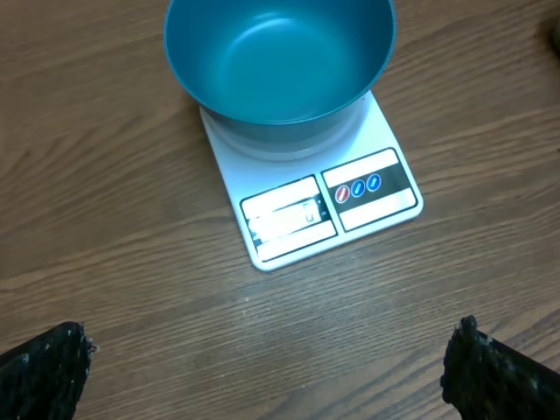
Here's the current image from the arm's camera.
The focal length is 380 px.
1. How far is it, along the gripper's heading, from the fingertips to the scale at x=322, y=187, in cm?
about 22.4 cm
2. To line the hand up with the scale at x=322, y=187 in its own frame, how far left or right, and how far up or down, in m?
0.042 m to the right, then 0.050 m down
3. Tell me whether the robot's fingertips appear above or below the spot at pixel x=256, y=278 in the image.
below
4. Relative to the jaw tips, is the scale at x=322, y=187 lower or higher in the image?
higher
